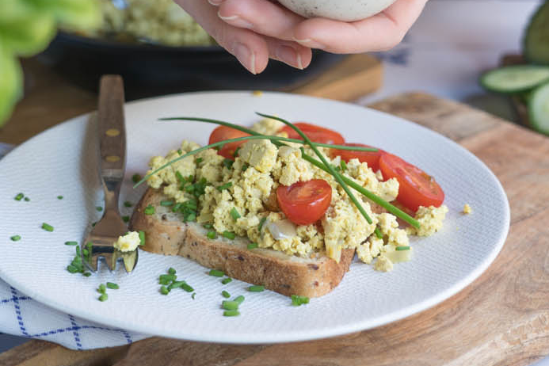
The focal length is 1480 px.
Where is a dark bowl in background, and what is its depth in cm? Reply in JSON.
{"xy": [168, 67], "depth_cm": 92.1}
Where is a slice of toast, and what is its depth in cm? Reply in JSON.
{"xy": [235, 253], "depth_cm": 72.0}
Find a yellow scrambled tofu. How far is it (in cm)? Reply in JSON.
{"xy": [261, 214], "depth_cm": 73.1}
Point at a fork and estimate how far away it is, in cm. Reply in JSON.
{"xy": [110, 177], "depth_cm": 76.9}
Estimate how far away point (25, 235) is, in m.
0.732
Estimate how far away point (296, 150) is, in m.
0.743
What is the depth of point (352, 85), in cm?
99.6
